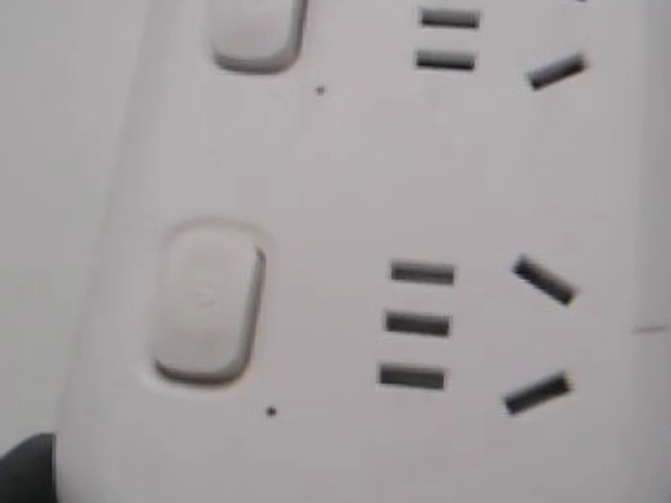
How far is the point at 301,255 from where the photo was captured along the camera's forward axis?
0.10 meters

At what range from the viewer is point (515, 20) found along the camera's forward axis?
109 millimetres

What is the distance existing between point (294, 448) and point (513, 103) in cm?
4.5

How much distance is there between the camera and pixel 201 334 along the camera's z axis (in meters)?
0.10

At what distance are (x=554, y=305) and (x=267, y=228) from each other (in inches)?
1.21

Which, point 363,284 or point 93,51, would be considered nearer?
point 363,284

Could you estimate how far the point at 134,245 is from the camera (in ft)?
0.33

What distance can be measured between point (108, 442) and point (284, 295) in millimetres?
22

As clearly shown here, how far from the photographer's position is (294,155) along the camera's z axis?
103 millimetres

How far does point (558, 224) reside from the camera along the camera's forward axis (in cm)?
9.9

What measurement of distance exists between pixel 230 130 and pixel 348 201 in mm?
16

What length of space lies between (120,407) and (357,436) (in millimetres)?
24

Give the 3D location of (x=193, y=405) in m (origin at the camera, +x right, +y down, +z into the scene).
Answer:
(-0.014, 0.015, 0.094)

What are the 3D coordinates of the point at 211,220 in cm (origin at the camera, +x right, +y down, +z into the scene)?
(-1.3, -0.3, 10.1)

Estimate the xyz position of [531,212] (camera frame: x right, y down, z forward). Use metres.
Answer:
(0.021, -0.004, 0.099)

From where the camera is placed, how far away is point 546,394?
0.09 meters

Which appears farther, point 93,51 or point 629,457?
point 93,51

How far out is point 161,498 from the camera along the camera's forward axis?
0.297ft

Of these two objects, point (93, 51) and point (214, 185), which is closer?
point (214, 185)

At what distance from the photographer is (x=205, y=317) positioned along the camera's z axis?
9.6 centimetres
